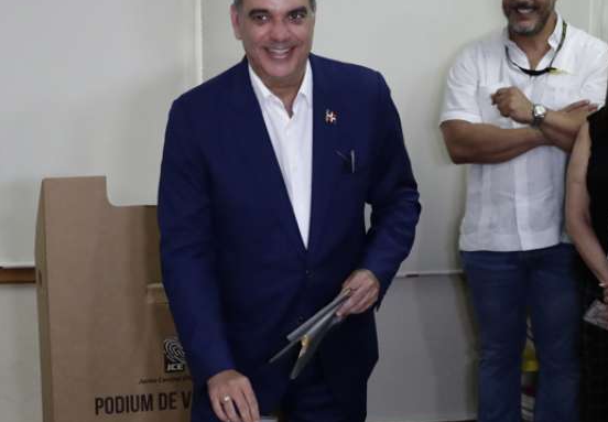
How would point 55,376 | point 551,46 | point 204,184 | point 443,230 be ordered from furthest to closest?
point 443,230, point 551,46, point 55,376, point 204,184

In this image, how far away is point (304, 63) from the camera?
186 cm

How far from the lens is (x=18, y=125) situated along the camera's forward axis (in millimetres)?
2870

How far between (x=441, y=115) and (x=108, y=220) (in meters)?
1.15

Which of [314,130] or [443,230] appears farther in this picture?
[443,230]

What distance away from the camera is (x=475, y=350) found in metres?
3.35

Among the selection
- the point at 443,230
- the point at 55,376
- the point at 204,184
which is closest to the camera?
the point at 204,184

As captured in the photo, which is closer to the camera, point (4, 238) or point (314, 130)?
point (314, 130)

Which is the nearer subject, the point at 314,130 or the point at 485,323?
the point at 314,130

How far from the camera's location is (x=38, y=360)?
9.91 feet

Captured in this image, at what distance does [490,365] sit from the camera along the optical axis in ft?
9.28

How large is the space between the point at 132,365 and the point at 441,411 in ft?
4.71

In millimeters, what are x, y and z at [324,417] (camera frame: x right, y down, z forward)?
(43, 434, 1918)

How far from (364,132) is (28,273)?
1491 millimetres

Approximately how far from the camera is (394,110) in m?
2.01

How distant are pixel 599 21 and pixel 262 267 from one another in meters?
1.91

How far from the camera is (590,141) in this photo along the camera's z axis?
253 centimetres

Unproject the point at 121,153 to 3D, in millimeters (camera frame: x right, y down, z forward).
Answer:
(-591, -186, 2938)

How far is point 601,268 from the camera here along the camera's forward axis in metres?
2.49

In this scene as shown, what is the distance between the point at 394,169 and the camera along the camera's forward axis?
6.56 ft

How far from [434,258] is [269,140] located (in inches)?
59.4

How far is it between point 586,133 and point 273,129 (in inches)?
41.9

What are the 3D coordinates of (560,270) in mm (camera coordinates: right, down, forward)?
(760, 176, 2694)
